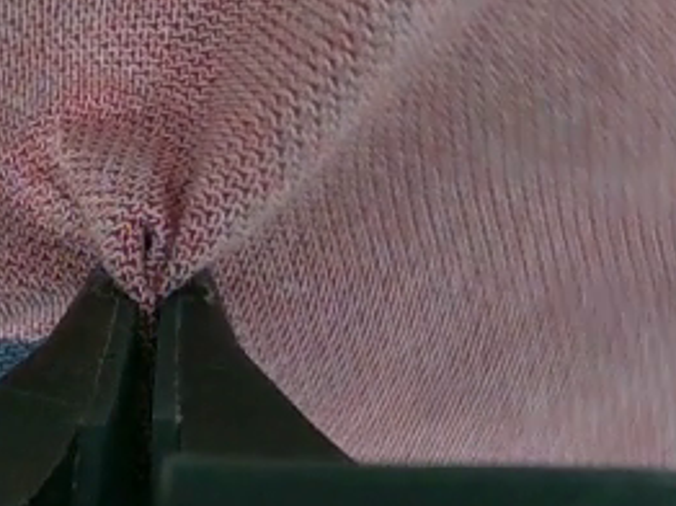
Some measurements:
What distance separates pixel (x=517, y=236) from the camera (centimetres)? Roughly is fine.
16 cm from the camera.
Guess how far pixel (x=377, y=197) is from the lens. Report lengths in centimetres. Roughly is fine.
About 15 cm.
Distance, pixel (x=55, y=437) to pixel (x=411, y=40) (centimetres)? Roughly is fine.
Roughly 7 cm in a straight line.
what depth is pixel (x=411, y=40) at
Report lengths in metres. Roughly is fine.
It's 0.13 m away.
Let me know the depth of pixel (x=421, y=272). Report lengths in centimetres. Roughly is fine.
It's 15 cm away.
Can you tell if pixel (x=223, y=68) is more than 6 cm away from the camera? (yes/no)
Yes.
